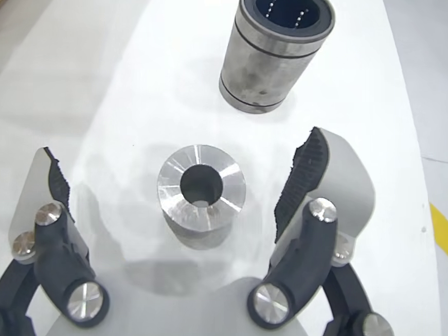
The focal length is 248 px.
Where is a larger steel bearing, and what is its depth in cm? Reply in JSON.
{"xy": [277, 44], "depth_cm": 12.0}
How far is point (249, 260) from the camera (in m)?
0.135
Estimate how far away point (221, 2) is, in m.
0.230
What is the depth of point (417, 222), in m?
0.145
